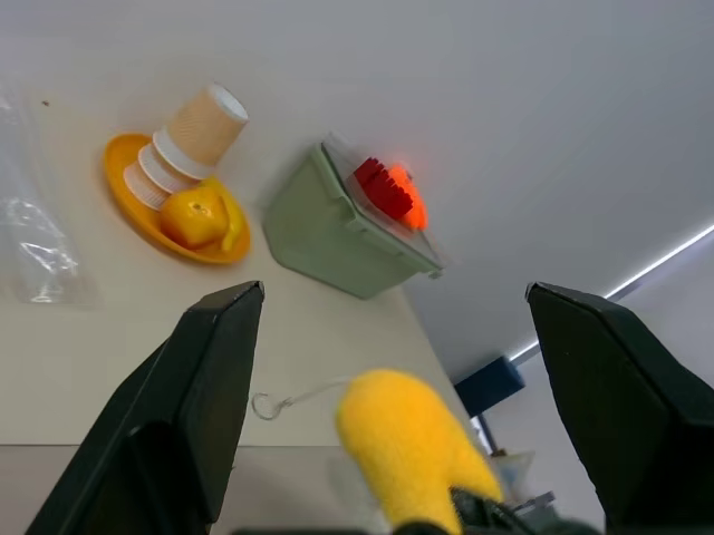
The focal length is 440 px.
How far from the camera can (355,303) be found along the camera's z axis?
30.04 inches

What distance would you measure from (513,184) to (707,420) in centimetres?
87.1

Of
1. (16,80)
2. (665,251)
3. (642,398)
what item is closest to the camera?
(642,398)

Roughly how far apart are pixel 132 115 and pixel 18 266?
268 millimetres

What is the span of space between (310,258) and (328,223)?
0.227 ft

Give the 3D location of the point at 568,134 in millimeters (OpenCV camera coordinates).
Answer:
(402, -256, 818)

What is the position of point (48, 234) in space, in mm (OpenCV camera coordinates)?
(-244, -28, 348)

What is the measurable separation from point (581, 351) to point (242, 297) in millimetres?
66

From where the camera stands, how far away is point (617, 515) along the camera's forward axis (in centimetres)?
7.0

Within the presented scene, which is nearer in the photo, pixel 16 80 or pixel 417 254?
pixel 16 80

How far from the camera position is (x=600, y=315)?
0.251 feet

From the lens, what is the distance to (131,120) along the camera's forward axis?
51.6 cm

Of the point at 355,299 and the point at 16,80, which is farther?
the point at 355,299

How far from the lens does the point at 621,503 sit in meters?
0.07

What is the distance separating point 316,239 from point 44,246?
32.4 cm

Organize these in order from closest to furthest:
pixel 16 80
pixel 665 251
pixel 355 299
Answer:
pixel 16 80, pixel 355 299, pixel 665 251

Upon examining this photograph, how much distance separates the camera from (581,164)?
886 millimetres

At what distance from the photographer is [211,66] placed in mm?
510

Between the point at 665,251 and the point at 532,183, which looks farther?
the point at 665,251

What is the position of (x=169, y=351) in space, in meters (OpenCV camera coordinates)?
(-0.029, 0.013, 0.069)

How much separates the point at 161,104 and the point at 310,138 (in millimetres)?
204

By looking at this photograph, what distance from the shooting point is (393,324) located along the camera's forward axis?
83.5 centimetres

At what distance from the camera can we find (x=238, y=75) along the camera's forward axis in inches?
20.83
